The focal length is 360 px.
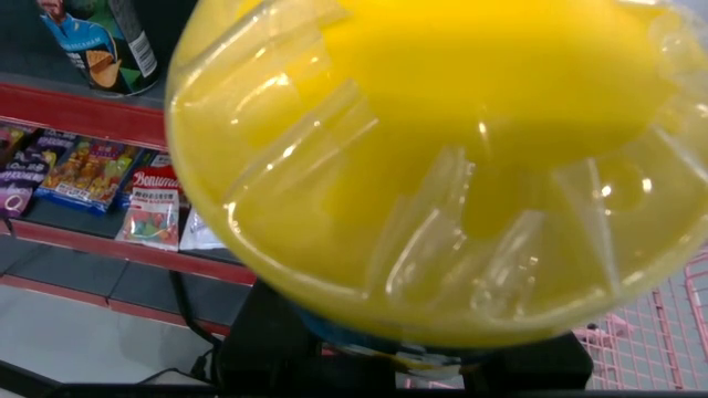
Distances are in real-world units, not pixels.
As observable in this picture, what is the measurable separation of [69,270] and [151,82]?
1.047m

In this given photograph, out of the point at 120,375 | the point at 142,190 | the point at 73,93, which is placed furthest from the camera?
the point at 120,375

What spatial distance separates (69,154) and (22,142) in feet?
0.467

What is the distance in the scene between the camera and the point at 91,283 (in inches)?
41.97

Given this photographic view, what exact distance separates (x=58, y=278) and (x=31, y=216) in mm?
458

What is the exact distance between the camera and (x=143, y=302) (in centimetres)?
104.6

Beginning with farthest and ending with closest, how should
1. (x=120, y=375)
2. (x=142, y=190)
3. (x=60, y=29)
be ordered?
(x=120, y=375), (x=142, y=190), (x=60, y=29)

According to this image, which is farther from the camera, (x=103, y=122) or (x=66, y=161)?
(x=66, y=161)

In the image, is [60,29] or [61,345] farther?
[61,345]

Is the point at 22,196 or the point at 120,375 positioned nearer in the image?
the point at 22,196

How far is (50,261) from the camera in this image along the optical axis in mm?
1095

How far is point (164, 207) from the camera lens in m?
0.713

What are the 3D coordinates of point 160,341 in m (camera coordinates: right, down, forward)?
(-0.575, 0.418, 1.083)

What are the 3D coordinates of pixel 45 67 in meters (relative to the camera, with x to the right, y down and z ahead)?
(-0.302, -0.129, 0.358)

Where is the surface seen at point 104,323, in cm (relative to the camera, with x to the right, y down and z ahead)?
(-75.8, 37.4, 110.7)

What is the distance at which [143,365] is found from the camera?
1.063 meters

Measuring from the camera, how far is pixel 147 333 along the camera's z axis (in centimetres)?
109.2

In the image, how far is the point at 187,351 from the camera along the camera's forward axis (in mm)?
1069

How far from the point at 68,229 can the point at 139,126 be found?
0.537 m

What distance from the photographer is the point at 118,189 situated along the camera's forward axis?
2.423ft

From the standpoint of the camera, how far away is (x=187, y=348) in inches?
42.17

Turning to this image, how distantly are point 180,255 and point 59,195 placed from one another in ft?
0.928

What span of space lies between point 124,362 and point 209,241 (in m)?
0.665
